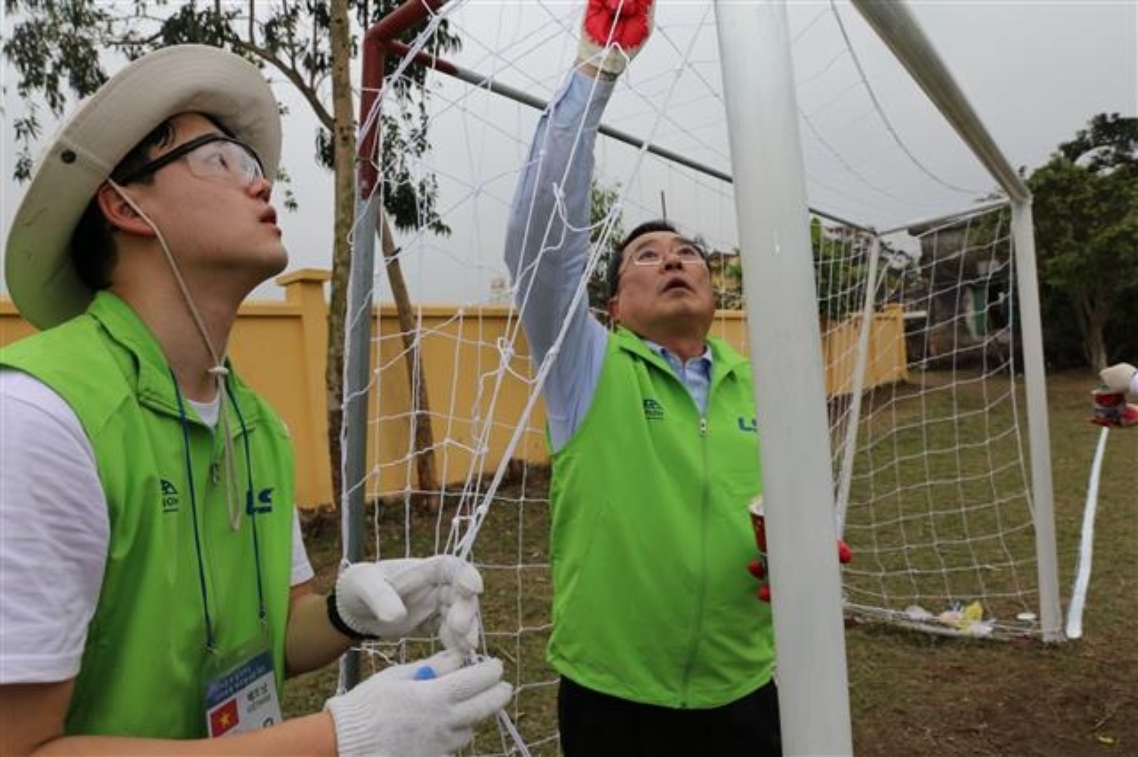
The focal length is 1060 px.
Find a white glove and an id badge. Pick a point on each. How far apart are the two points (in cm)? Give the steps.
White glove: pixel (411, 599), depth ~ 108.3 cm
Id badge: pixel (240, 692), depth ~ 98.8 cm
Gap in the image plane ~ 15.9 cm
Depth gap = 108.3 - 98.8 = 9.5 cm
Straight-line distance = sqrt(gap in the image plane**2 + depth gap**2) = sqrt(15.9**2 + 9.5**2) = 18.5 cm
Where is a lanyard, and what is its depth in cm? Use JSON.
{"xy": [192, 509], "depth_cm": 94.9}
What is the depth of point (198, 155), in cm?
103.1
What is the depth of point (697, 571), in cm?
134.3
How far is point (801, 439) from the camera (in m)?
0.83
